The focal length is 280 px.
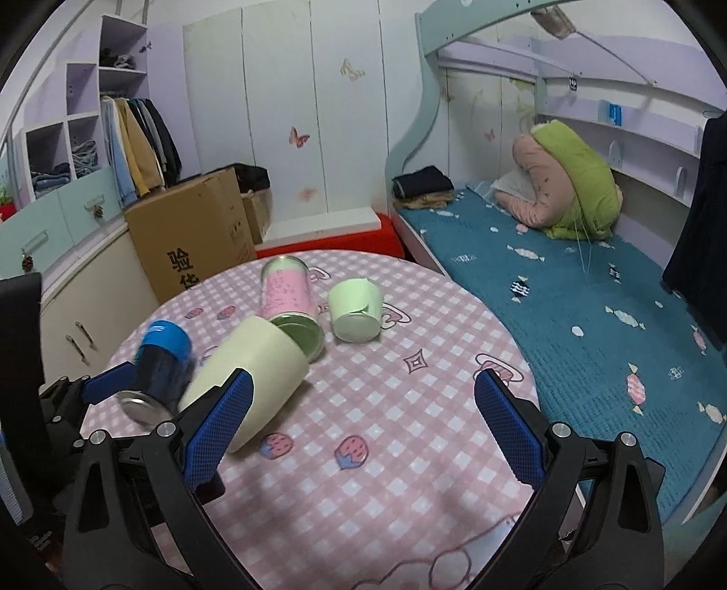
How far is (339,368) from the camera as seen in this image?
277mm

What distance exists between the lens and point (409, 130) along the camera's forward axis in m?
1.454

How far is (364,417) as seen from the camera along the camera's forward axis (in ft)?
0.741

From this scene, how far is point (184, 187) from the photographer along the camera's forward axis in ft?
2.764

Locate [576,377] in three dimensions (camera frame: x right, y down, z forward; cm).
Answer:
(50.7, 20.4, 50.1)

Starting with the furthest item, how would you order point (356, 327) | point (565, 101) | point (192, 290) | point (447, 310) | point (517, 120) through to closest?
point (517, 120) → point (565, 101) → point (192, 290) → point (447, 310) → point (356, 327)

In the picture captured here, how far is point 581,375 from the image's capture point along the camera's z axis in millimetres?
500

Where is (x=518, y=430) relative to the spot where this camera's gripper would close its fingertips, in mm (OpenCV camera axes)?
(49, 9, -56)

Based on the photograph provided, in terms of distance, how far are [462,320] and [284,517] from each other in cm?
27.6

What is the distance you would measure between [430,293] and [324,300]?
0.144m

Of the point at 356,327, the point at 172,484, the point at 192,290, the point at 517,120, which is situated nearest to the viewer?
the point at 172,484

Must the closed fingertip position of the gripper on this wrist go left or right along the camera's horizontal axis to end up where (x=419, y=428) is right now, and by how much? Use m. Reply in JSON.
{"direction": "right", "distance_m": 0.045}

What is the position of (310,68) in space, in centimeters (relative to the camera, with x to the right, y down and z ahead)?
(-30.1, -126.3, 117.7)

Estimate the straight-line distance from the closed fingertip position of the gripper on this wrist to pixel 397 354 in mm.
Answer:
161

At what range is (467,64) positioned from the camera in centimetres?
121.0

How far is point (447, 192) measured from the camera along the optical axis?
56.82 inches

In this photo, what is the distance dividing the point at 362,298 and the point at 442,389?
0.118 metres

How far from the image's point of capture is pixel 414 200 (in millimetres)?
1447

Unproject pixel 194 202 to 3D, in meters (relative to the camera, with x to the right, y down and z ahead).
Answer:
(-0.613, -0.326, 0.837)

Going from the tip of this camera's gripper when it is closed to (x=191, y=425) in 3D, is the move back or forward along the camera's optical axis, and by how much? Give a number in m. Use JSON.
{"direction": "back", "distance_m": 0.060}

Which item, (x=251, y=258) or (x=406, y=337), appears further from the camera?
(x=251, y=258)

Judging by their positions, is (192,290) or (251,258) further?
(251,258)

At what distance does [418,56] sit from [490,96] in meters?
0.547

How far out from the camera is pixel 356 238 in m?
1.395

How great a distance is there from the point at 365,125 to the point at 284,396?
161.6 centimetres

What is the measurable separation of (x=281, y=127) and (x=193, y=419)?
1.676 meters

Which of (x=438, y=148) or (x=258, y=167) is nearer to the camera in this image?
(x=258, y=167)
